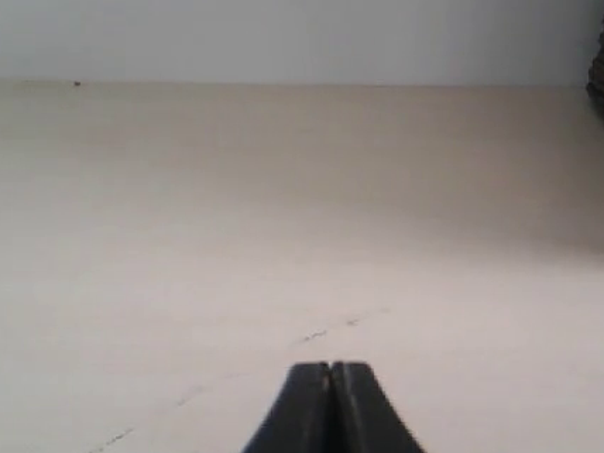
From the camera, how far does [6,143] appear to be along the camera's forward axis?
0.583 meters

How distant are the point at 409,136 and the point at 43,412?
36.8 centimetres

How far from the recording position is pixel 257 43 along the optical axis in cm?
66.5

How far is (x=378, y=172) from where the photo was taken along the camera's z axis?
537 mm

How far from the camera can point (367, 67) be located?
676mm

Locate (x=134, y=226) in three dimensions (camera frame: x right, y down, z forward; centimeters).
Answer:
(-11.4, 0.0, 48.0)

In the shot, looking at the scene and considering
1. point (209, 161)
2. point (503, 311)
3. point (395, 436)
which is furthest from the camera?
point (209, 161)

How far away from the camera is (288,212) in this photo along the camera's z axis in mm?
493

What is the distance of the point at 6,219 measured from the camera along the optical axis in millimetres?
489

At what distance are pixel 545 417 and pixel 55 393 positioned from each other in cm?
24.3

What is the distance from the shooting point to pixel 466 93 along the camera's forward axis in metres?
0.663

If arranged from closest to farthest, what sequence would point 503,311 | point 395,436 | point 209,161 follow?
point 395,436, point 503,311, point 209,161

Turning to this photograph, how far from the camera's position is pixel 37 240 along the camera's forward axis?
467mm

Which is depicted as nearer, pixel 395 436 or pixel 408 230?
pixel 395 436

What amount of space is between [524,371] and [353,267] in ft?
0.408

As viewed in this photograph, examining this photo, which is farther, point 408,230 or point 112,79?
point 112,79

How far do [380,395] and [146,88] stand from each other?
62.3 cm

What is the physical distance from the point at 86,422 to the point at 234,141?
0.300 meters

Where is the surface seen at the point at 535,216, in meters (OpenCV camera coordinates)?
(0.164, -0.007, 0.483)

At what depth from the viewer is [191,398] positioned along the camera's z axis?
0.350 meters

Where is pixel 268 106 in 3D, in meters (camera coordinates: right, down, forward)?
(-0.031, -0.111, 0.644)

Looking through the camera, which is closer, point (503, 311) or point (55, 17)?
point (503, 311)

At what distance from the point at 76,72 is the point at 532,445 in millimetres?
551
